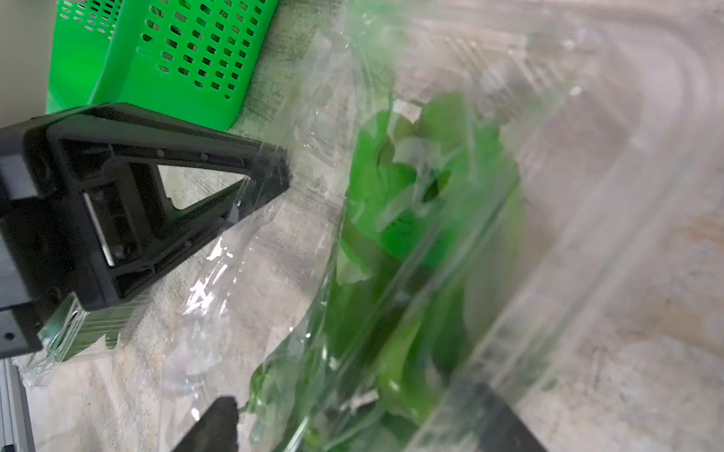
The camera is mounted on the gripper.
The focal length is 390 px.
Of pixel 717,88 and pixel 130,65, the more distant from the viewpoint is pixel 130,65.
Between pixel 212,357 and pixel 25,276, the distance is 0.164 meters.
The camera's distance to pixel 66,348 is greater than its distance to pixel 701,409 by 0.182 meters.
